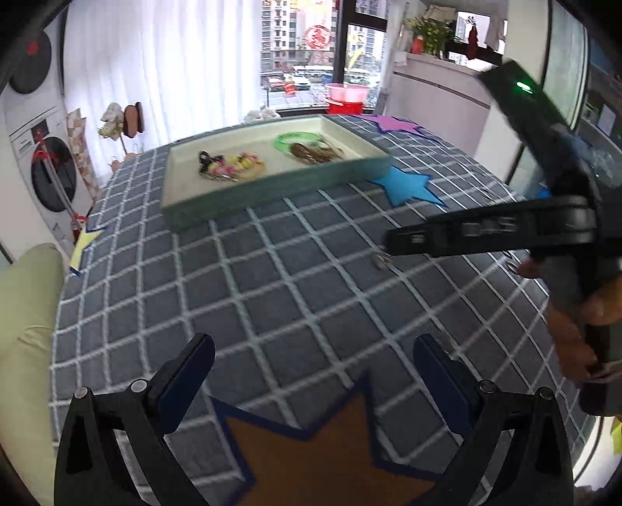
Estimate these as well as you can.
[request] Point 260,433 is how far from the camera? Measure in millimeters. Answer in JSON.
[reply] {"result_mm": 115}
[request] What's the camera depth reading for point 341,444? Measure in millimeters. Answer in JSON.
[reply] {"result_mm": 112}
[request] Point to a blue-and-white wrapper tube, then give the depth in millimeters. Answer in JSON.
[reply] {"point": null, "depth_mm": null}
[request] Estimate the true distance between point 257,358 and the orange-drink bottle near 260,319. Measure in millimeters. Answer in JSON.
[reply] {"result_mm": null}
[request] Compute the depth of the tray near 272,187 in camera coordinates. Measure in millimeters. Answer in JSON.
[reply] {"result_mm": 240}
